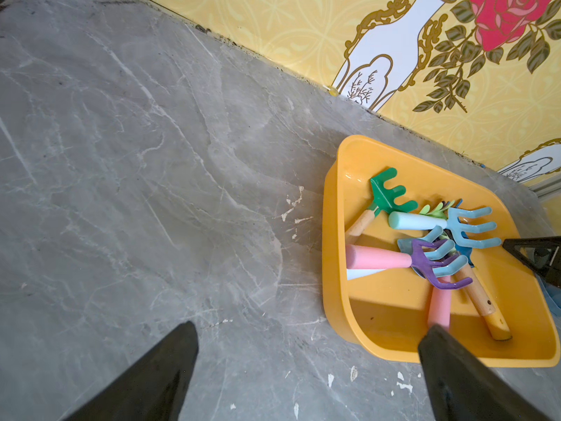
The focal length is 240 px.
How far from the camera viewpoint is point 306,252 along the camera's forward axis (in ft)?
0.97

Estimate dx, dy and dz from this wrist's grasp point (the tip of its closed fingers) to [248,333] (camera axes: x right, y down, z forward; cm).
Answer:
(-4.1, 6.5, 14.3)

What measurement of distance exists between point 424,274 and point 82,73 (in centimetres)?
48.2

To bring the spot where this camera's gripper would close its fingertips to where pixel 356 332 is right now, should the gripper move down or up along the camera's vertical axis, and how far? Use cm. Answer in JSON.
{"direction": "down", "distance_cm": 5.1}

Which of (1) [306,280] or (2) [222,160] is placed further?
(2) [222,160]

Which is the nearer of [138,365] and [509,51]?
[138,365]

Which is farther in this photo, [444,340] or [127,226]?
[127,226]

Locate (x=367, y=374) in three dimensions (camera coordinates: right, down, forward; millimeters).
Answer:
(99, 171, 259)

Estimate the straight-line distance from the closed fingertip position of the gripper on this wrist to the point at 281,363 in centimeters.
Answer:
17.0

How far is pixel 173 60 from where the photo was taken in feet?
1.11

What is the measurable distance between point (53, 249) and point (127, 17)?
30.5cm

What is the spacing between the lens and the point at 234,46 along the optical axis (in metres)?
0.42

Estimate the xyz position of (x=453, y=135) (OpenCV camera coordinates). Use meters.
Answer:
(0.424, -0.173, 0.530)

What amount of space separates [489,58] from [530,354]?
1.486 ft

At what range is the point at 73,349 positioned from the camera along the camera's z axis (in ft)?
0.65

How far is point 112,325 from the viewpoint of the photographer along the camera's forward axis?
0.21m

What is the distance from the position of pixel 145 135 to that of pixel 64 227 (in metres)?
0.12

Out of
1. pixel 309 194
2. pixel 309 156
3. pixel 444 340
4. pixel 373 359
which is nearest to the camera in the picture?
pixel 444 340

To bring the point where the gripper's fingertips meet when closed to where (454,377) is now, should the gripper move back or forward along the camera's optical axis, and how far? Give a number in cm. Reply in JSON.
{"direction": "back", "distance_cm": 2.6}

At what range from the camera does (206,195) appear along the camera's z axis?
0.918ft

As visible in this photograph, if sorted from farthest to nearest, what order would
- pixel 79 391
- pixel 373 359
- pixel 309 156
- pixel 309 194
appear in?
pixel 309 156
pixel 309 194
pixel 373 359
pixel 79 391

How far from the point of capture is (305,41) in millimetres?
407

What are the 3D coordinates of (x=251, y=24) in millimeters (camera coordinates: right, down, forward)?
(-47, -295, 396)

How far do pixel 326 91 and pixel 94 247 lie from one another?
40.8cm

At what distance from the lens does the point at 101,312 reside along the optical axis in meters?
0.21

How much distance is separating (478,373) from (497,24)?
527 millimetres

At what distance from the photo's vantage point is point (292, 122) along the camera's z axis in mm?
376
